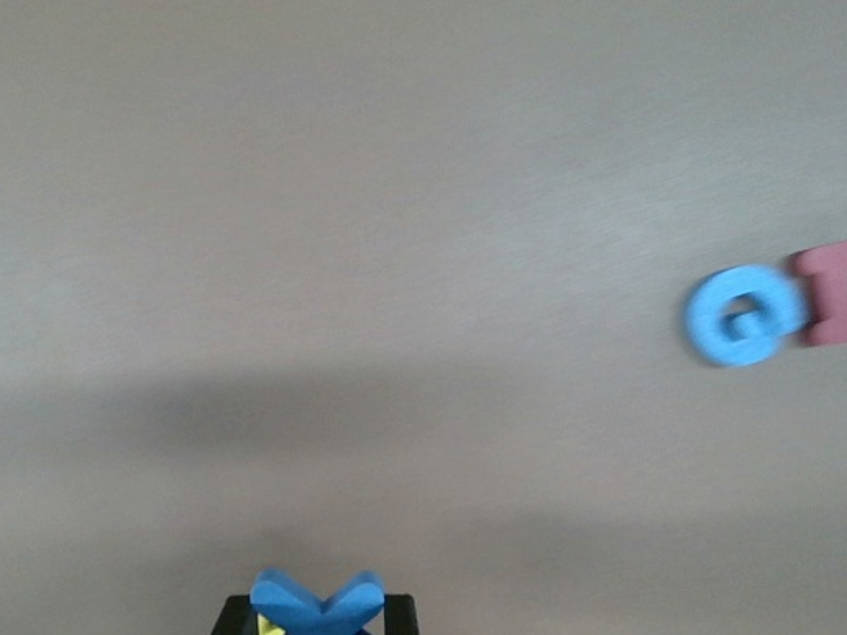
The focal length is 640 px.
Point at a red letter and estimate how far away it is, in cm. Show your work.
Position in the image: (829, 263)
Edges: (825, 246), (842, 342)
Size in pixels = sqrt((842 - 825)^2 + (342 - 246)^2) = 97 px
Physical size: about 3.1 cm
Depth = focal length * physical size / size in pixels = 640 * 3.1 / 97 = 20.5 cm
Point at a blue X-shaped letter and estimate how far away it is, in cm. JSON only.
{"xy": [322, 630], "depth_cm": 14.8}
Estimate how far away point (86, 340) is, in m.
0.233
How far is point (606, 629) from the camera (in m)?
0.226
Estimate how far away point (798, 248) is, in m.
0.205
